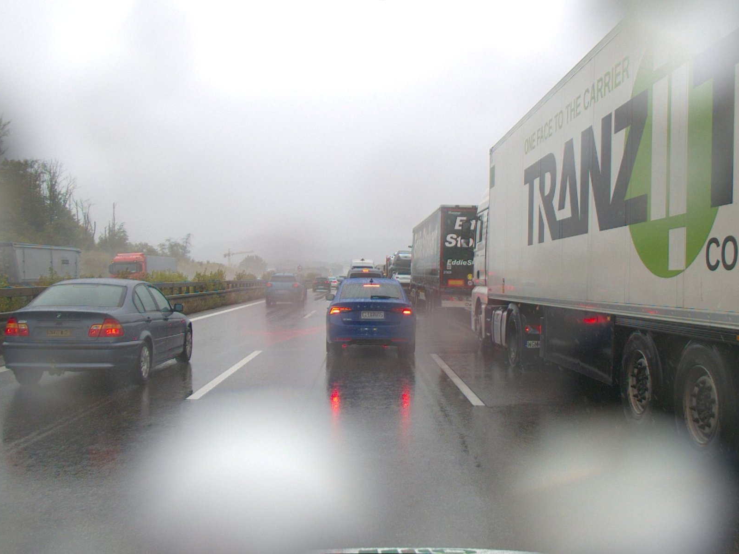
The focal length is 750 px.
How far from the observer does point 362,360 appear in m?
13.8

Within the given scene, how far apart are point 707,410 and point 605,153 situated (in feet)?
12.3

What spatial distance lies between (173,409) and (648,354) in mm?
5182

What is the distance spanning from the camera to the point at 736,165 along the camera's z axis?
16.6 feet

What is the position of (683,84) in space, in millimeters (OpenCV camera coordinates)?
(2629, -1534, 6205)

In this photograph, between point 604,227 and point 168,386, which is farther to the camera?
point 168,386

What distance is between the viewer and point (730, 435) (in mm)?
4675

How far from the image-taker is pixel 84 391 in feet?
30.2

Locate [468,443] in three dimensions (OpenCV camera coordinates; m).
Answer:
(3.45, 5.54, 26.05)

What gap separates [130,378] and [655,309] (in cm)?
628

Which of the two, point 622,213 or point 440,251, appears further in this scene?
point 440,251

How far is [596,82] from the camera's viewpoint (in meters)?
8.42

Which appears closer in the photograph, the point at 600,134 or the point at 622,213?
the point at 622,213

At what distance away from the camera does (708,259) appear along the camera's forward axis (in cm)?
570

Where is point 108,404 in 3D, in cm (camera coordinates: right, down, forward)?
(-321, 150, 924)

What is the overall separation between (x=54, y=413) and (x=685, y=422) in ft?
23.8

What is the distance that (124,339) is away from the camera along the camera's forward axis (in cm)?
943

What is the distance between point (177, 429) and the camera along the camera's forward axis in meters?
7.41

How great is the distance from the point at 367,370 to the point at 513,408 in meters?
2.93

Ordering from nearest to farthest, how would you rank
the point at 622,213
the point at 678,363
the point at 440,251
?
the point at 678,363 → the point at 622,213 → the point at 440,251

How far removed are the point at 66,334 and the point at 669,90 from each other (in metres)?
7.27

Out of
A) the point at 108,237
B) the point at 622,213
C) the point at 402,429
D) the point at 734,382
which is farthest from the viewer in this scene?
the point at 402,429

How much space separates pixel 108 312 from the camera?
9.36m
